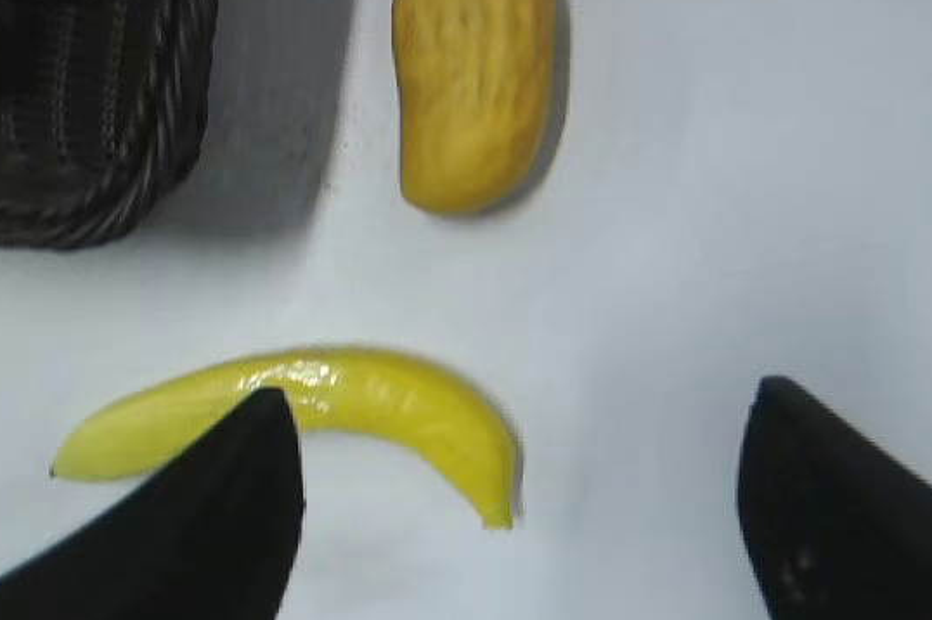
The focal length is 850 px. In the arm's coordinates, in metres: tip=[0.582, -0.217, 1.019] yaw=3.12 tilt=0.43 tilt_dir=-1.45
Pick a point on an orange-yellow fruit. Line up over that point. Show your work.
Orange-yellow fruit: pixel (473, 58)
Going straight down, the gripper lands at: (549, 340)
Offset right in the picture ~ -0.024 m
Offset up in the picture ~ 0.101 m
Picture right, in the arm's axes = (cos(yaw), sin(yaw)) = (cos(3.12), sin(3.12)) = (-1.000, 0.022)
Picture up, in the arm's axes = (-sin(yaw), cos(yaw)) = (-0.022, -1.000)
Move = offset right * picture right + offset up * picture up = -0.024 * (-1.000, 0.022) + 0.101 * (-0.022, -1.000) = (0.022, -0.102) m
Goal = tip + move = (0.582, -0.217) + (0.022, -0.102) = (0.604, -0.319) m
Distance to move = sqrt(0.022**2 + (-0.102)**2) = 0.104 m
Lined up already (within 0.02 m)? 0.104 >= 0.02, so no
